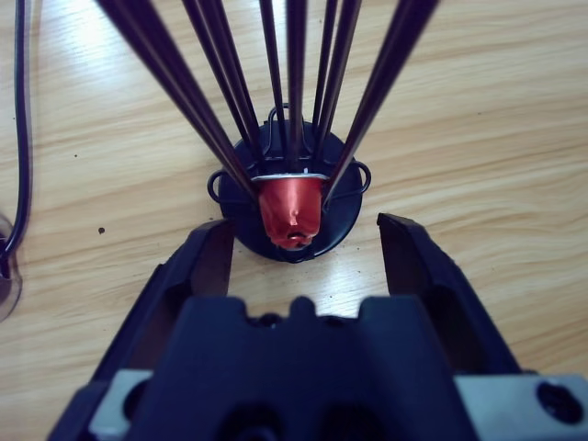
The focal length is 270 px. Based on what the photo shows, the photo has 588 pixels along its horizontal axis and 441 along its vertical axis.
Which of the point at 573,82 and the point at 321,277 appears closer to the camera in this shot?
the point at 321,277

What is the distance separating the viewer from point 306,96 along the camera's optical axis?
225 mm

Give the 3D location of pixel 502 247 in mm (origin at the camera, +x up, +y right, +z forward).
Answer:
(-11, 162, 220)

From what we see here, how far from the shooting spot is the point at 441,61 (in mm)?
233

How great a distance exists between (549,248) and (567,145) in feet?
0.30

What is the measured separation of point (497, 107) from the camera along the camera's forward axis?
231 millimetres

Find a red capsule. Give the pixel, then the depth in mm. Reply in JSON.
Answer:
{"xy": [291, 211], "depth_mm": 111}

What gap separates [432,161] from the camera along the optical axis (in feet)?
0.74

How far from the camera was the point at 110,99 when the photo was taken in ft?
0.72

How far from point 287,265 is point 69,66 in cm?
24.7

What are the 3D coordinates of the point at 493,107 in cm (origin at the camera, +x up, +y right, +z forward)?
(10.7, 16.4, 23.1)

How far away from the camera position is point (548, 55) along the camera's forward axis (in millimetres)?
237

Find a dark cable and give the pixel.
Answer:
[23, 120]

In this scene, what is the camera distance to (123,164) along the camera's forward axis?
0.21 m

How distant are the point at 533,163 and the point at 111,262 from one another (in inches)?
13.82

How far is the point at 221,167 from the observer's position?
0.22 meters

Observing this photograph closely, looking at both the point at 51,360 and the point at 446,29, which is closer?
the point at 51,360

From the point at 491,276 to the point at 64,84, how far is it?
383mm
